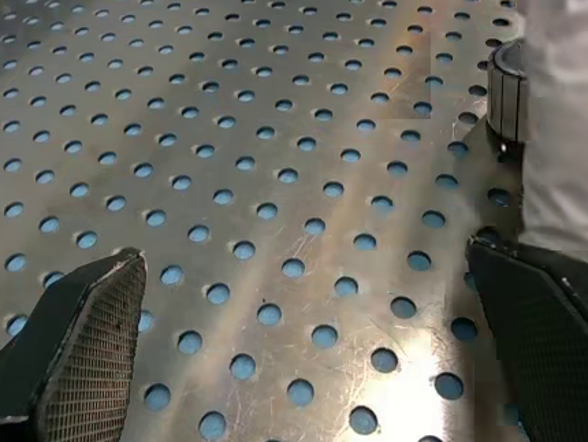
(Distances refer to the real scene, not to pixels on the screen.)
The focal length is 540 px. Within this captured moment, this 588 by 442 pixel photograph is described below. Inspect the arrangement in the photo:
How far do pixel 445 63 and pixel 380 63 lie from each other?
0.075 feet

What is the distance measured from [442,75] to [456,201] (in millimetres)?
58

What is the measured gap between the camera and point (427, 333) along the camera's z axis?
0.440 feet

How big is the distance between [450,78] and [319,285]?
9.6 centimetres

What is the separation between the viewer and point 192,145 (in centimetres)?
17.7

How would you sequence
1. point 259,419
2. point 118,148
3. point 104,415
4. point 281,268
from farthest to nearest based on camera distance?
1. point 118,148
2. point 281,268
3. point 259,419
4. point 104,415

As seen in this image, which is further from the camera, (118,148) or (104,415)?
(118,148)

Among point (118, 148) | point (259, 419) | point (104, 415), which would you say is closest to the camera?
point (104, 415)

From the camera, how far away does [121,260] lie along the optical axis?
9.6 centimetres

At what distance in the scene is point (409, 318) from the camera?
13.6 centimetres

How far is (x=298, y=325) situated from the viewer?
136 millimetres

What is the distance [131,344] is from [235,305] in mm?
44

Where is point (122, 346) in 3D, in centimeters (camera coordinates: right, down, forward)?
(-2.9, 2.1, 9.1)

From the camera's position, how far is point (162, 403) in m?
0.126

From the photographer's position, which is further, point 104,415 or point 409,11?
point 409,11

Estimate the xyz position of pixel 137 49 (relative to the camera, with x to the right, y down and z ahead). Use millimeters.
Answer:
(-63, -69, 212)

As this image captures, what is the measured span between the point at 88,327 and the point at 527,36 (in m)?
0.098

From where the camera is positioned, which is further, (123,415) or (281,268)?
(281,268)

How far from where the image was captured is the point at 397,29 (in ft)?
0.696

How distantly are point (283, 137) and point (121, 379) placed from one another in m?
0.106

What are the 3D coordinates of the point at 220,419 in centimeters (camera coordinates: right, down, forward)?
(-1.6, 4.5, 12.3)

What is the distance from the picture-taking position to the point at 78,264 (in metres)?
0.150

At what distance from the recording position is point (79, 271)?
3.42 inches
